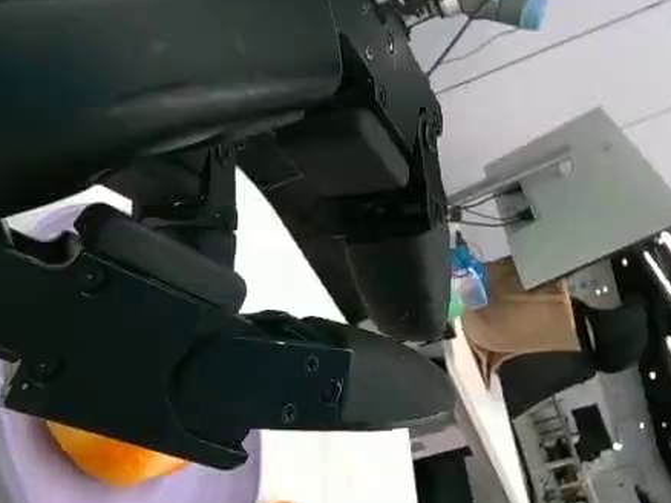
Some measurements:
how far away is point (642,440) from the camera in this shot
=> 4.79 metres
What's the straight distance from point (579,371) over to point (645,266)?
=> 3.69 metres
Give me the depth of point (645,266).
=> 4.98 metres
Please report the distance between the lens and point (270,499).
=> 0.43 metres
What is the direct line distance between point (636,115) and point (524,131)?
=> 0.40 metres
What's the depth to point (650,411)?
=> 4.78 metres
Depth of point (579,371) from the viewer?
=> 1.81 metres
